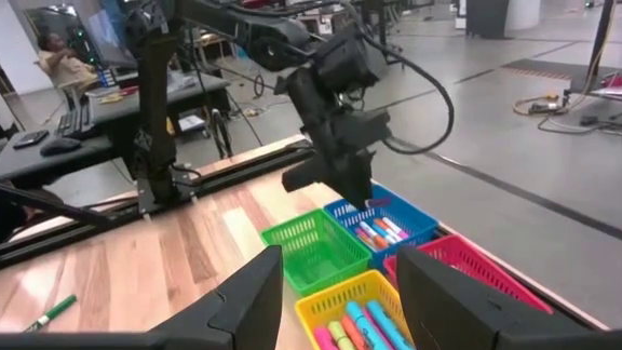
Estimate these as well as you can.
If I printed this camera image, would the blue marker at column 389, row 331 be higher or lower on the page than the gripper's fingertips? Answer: lower
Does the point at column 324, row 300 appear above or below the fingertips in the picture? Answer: below
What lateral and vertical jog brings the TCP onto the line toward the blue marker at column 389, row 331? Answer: 82 mm to the right / 222 mm down
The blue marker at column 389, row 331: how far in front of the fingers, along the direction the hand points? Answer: about 215 mm
